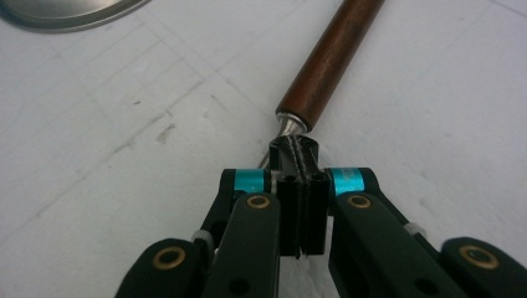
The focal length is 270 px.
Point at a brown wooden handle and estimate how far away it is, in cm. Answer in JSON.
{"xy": [306, 97], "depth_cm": 10.5}
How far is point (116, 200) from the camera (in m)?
0.12
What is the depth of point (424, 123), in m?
0.11
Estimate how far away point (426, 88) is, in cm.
12.0
